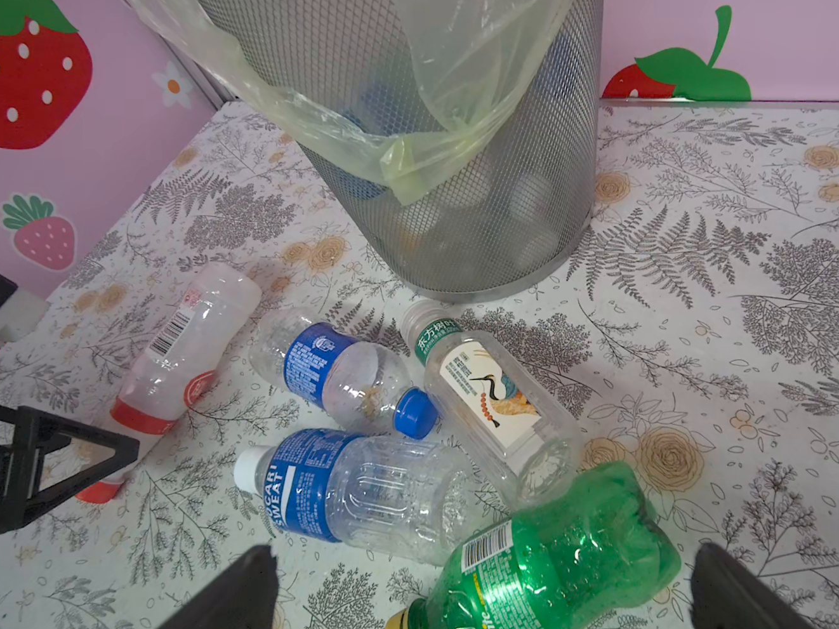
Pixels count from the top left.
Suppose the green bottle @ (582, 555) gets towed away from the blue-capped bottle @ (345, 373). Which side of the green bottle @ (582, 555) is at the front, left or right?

Right.

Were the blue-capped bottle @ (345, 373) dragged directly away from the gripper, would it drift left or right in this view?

Left.

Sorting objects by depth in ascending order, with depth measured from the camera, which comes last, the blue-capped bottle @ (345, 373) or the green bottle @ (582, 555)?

The blue-capped bottle.

